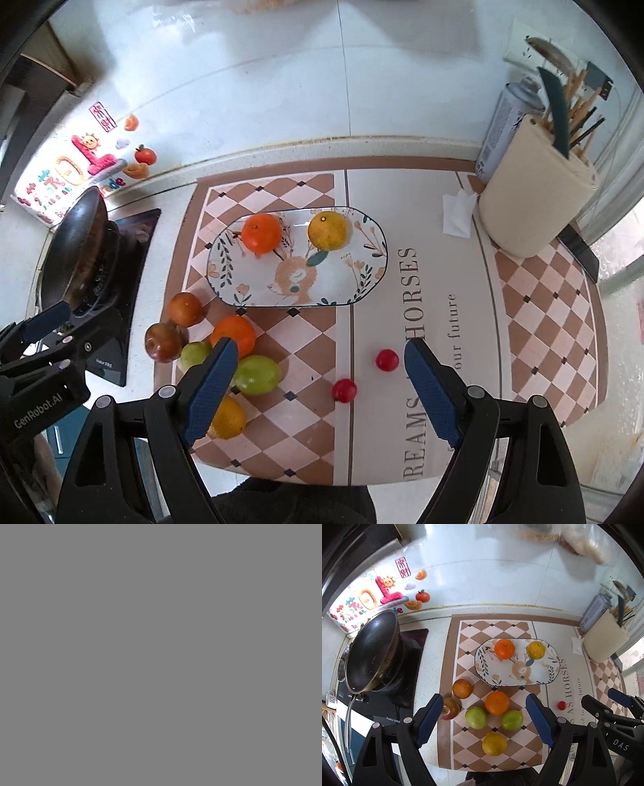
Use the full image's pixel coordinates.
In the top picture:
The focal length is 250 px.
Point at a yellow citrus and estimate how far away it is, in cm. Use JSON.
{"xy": [327, 231], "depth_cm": 33.7}
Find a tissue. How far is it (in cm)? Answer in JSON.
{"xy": [457, 212], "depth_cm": 36.4}
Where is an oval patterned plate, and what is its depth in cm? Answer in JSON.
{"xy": [354, 278], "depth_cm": 35.9}
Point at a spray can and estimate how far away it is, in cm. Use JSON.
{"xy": [505, 129], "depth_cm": 27.8}
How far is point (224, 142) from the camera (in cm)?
42.7
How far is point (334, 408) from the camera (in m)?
0.30
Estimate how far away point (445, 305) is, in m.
0.34
